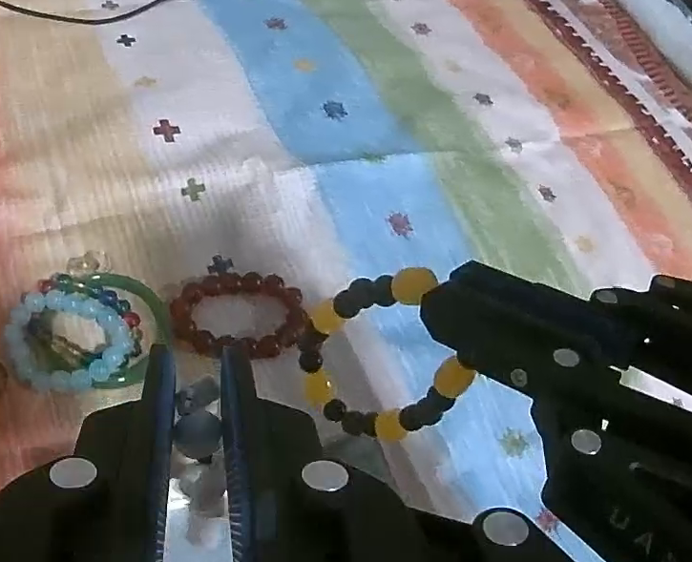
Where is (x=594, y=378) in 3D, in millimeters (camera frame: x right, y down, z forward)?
(59, 23, 129)

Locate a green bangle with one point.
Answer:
(140, 293)

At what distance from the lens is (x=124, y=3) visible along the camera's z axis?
0.45m

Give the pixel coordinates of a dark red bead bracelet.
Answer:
(238,314)

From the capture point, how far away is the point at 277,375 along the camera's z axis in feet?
1.09

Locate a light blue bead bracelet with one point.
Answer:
(67, 341)

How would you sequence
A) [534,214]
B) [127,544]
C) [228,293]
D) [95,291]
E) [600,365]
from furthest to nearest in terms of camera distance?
[534,214] > [228,293] > [95,291] > [600,365] > [127,544]

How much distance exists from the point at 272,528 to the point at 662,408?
92 millimetres

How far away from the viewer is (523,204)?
1.636 ft

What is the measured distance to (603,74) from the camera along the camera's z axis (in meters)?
0.74

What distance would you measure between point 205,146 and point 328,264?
120mm

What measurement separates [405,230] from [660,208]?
369mm

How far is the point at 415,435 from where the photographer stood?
0.34 m

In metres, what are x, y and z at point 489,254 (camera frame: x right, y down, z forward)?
(0.112, -0.019, 0.449)

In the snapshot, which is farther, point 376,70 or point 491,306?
point 376,70

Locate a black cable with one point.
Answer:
(45,15)

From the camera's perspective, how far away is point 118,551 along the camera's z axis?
65mm

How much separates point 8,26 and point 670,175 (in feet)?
2.43

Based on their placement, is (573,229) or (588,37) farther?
(588,37)

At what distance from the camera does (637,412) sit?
0.12 metres

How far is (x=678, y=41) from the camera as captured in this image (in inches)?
33.74
